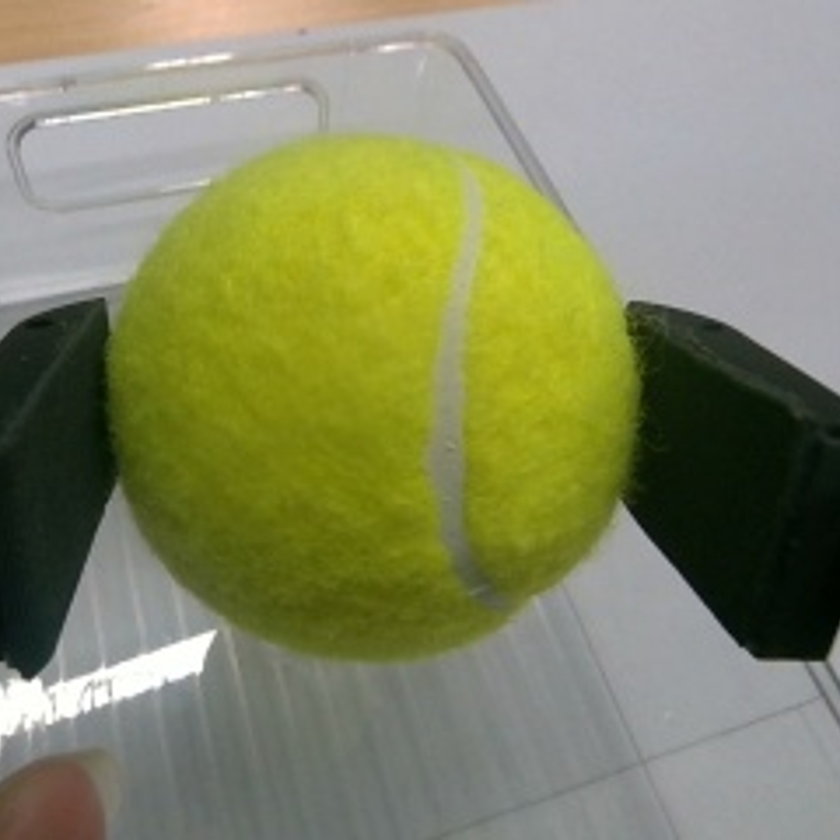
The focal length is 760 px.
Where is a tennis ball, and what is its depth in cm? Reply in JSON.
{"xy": [372, 383], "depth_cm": 8.3}
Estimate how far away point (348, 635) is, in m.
0.094
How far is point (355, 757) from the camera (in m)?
0.184
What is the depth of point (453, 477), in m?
0.085
